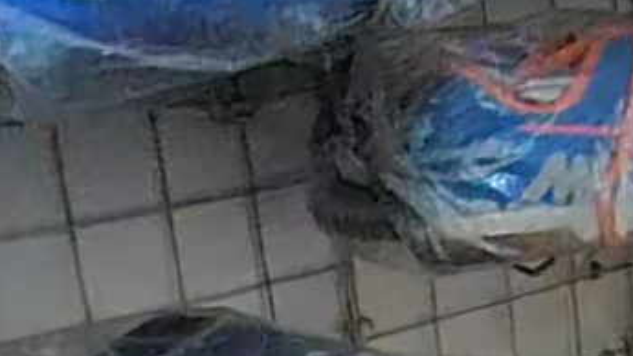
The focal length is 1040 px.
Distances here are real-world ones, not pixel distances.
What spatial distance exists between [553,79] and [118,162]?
220 millimetres

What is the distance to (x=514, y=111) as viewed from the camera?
432 mm

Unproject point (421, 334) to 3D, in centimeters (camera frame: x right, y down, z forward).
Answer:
(6.4, 9.6, 63.4)

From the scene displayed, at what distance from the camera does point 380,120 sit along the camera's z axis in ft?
1.482

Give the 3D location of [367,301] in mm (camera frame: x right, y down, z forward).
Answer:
(30, 73, 613)

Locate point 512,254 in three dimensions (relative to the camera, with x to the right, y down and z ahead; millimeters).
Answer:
(80, 31, 423)

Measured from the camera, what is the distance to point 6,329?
521mm

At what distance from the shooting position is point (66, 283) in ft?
1.748

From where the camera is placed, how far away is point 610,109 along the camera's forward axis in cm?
43.8

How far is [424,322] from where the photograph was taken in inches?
24.95

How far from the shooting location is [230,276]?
1.907 ft

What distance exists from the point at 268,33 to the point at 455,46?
0.113 meters

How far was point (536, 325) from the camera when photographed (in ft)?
2.224

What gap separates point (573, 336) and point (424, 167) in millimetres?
311

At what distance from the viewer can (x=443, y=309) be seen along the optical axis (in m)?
0.640

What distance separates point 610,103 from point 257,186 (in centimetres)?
20.4

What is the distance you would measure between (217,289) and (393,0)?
239 millimetres
